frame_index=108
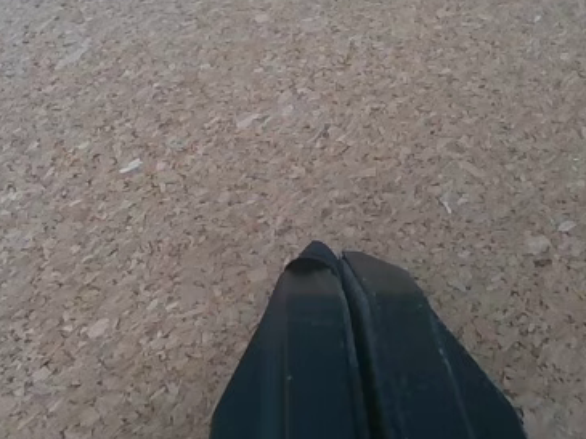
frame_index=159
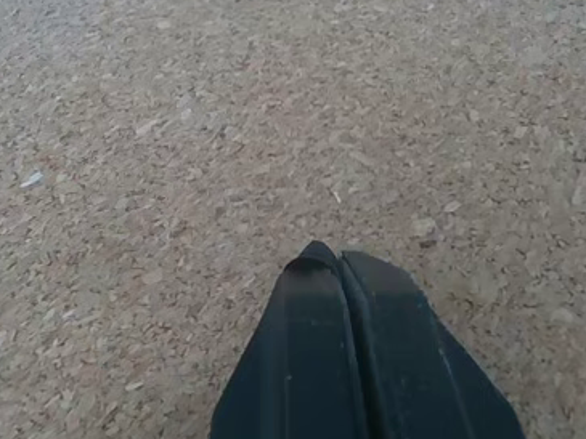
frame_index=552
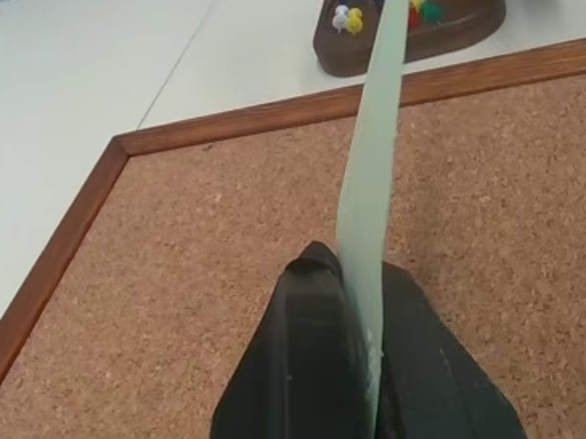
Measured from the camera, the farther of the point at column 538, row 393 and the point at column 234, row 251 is the point at column 234, row 251.
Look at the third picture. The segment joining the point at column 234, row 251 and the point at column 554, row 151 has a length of 4.2 in.
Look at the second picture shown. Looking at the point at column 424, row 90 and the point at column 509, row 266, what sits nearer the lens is the point at column 509, row 266.
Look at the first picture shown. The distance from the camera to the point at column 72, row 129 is 5.2 in.
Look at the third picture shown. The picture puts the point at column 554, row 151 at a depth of 7.5 in.
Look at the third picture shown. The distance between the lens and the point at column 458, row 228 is 7.2 in.
